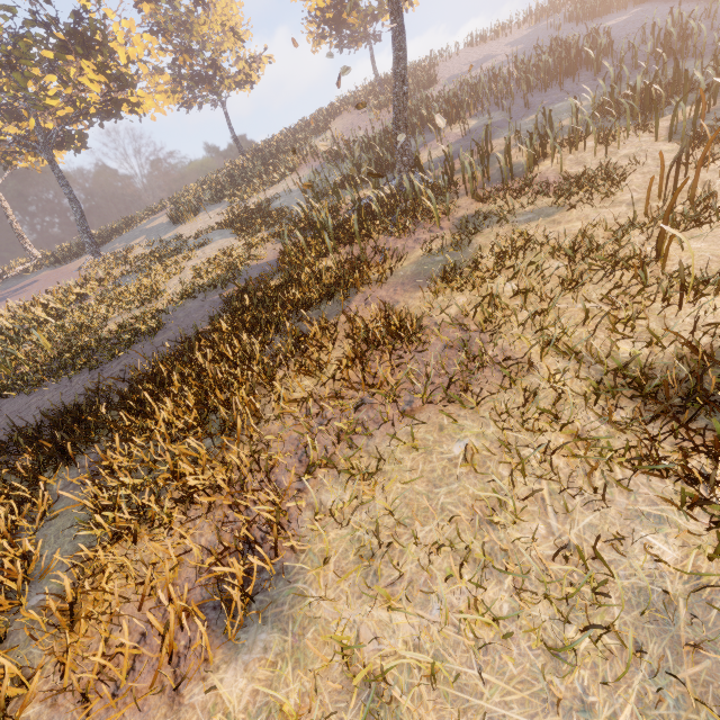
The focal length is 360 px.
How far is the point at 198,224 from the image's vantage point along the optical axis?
2350cm

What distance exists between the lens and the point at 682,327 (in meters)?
4.08

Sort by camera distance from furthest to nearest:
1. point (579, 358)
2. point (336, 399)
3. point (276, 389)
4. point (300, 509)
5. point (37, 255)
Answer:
1. point (37, 255)
2. point (276, 389)
3. point (336, 399)
4. point (579, 358)
5. point (300, 509)

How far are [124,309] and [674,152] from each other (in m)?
16.2

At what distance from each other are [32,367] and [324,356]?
9.75 m

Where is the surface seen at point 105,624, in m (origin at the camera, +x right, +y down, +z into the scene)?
(-2.49, 2.59, 3.52)

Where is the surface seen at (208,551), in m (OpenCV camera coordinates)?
(-1.72, 2.19, 4.10)

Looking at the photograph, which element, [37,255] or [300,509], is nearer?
[300,509]

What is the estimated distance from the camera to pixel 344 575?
314 cm

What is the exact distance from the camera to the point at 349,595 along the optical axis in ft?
10.5

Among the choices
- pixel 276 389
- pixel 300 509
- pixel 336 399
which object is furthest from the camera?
pixel 276 389

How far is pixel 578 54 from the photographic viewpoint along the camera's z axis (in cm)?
1606

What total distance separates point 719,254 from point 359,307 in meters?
5.35

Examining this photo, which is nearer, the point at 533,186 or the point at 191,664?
the point at 191,664

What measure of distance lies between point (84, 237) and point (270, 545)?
29873 mm

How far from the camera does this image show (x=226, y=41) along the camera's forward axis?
29.1 m

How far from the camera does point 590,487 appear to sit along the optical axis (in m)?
3.17

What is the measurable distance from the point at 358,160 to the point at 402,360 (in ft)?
53.3

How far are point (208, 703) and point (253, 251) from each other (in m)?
13.0

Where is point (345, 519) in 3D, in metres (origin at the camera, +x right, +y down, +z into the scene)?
(-0.14, 1.64, 3.71)

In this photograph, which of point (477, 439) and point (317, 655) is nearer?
point (317, 655)

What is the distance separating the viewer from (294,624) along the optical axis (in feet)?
10.4

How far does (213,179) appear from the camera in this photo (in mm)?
32938
